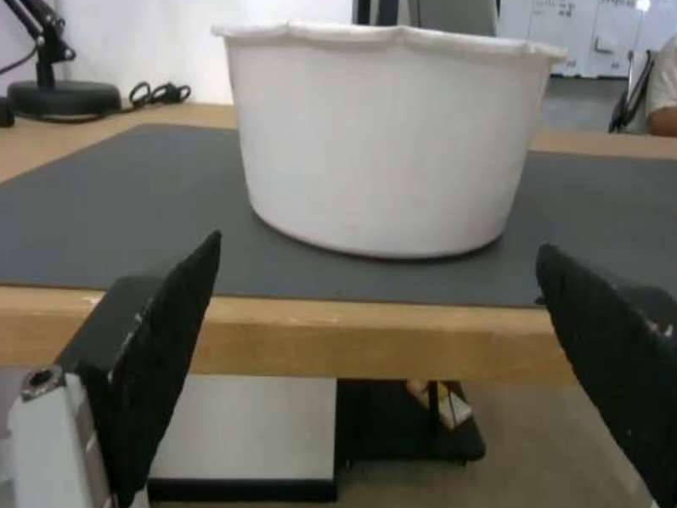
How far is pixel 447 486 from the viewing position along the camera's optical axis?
3.885 feet

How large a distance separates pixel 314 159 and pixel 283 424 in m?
0.901

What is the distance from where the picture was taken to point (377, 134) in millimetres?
216

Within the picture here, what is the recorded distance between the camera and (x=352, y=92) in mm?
209

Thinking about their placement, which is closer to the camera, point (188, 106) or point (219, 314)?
point (219, 314)

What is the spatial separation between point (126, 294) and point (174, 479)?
112.7cm

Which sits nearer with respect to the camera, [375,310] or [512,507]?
[375,310]

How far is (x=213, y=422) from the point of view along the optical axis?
3.397 feet

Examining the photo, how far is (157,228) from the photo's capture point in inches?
10.79

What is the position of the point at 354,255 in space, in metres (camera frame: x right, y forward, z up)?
(0.010, 0.254, 0.000)

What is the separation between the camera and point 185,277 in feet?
0.345

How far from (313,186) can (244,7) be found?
638 millimetres

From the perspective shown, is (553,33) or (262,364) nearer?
(262,364)

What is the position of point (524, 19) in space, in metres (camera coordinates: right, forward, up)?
(1.247, 2.739, 1.177)

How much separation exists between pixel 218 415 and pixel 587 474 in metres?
1.111

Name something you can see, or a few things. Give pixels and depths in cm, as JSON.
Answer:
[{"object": "white bowl", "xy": [388, 132], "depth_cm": 21.5}]

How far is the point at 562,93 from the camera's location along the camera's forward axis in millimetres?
3026

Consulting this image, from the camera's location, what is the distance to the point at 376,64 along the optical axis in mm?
202
